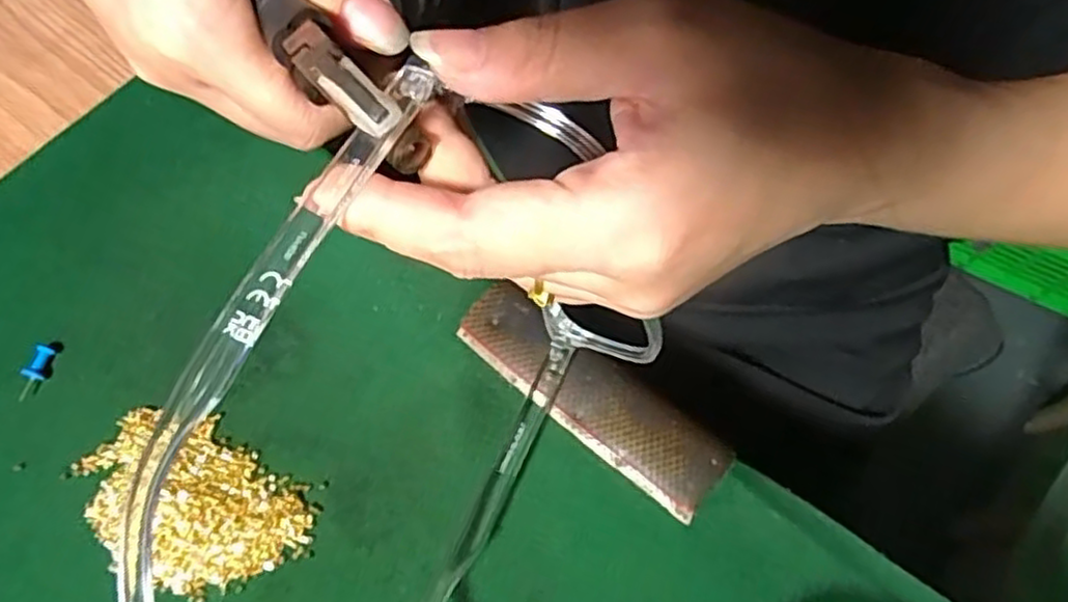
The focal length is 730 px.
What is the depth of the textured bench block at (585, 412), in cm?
29.1
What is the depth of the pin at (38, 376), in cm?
28.5
